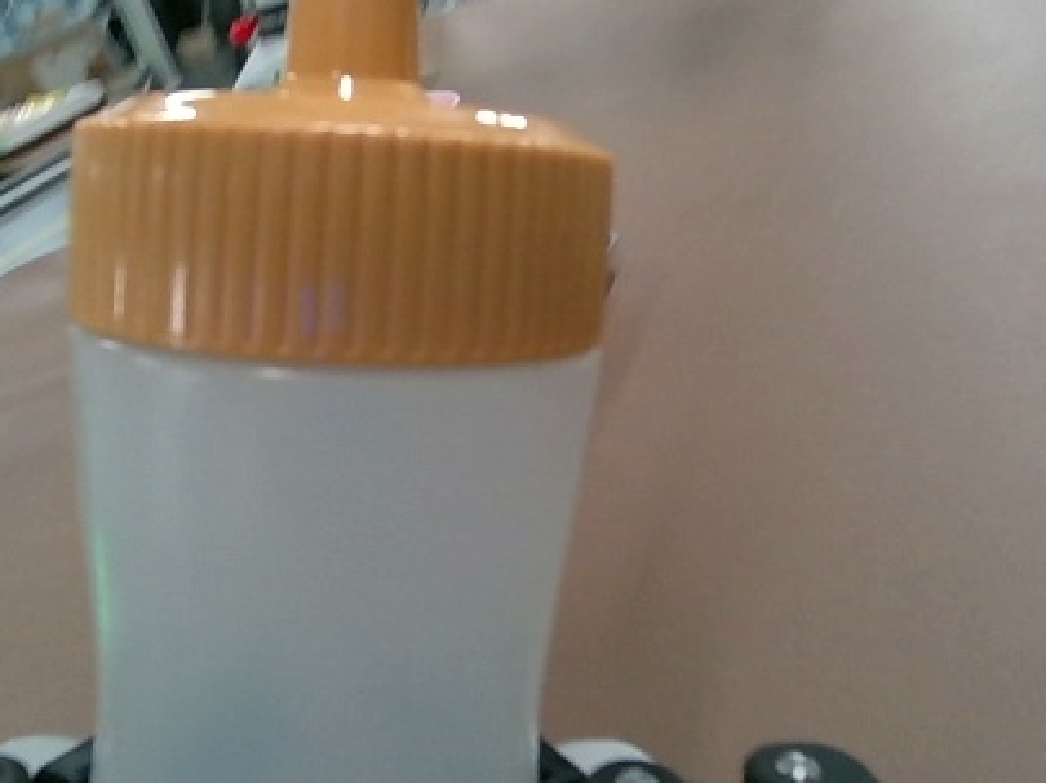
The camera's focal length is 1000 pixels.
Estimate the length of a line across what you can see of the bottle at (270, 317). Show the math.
Actual size ~ 4.4 cm
Edges: (73, 317), (600, 319)
Apparent size = sqrt((600 - 73)**2 + (319 - 317)**2) = 527 px
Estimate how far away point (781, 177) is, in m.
0.59
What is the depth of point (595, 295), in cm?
8.6
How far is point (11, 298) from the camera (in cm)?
92.7
